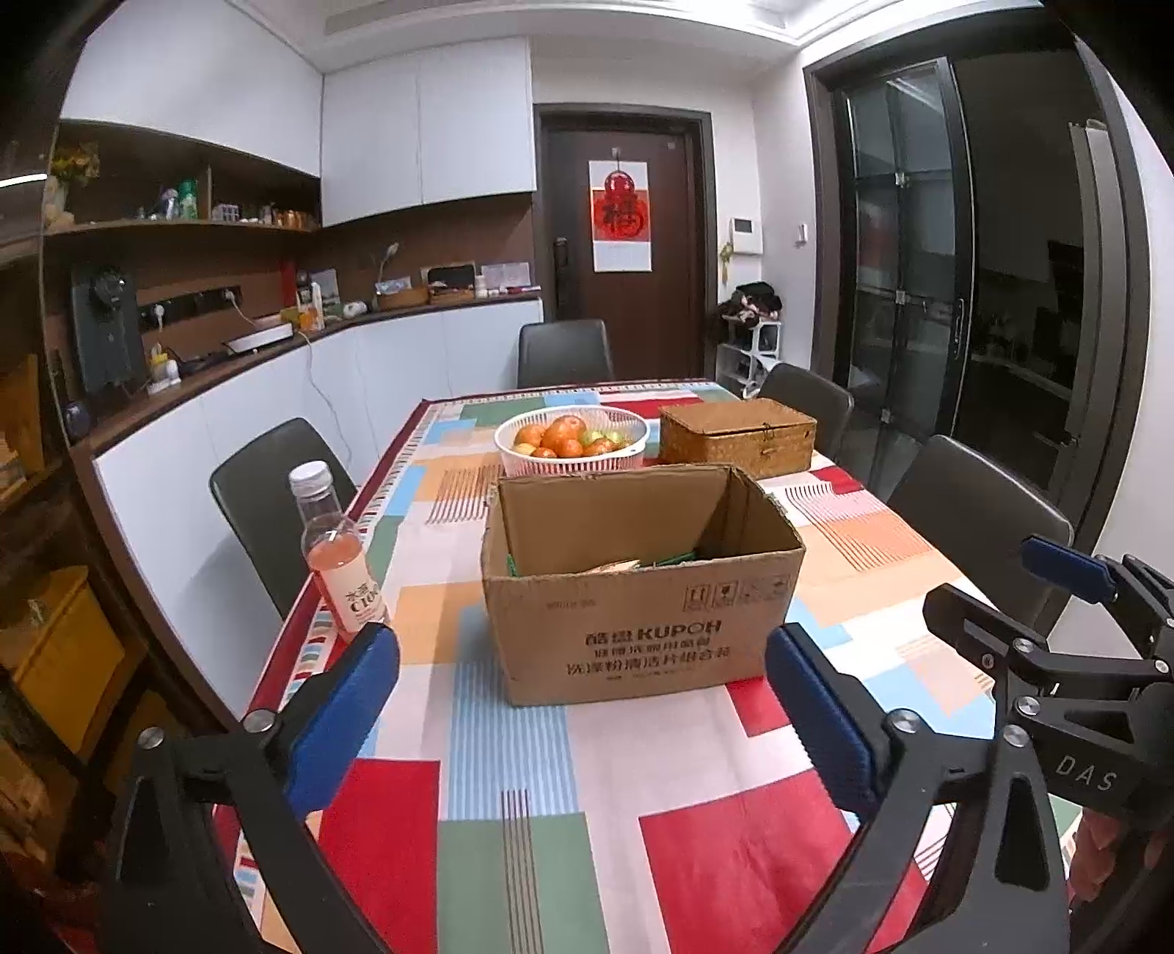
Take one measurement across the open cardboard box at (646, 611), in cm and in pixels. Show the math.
Real size: about 20.4 cm
Opposite edges: (637, 470), (652, 696)
Size in pixels = sqrt((652 - 637)^2 + (696 - 470)^2) = 226 px
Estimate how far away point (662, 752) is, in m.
0.314
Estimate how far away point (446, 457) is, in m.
0.862
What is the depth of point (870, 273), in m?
1.462
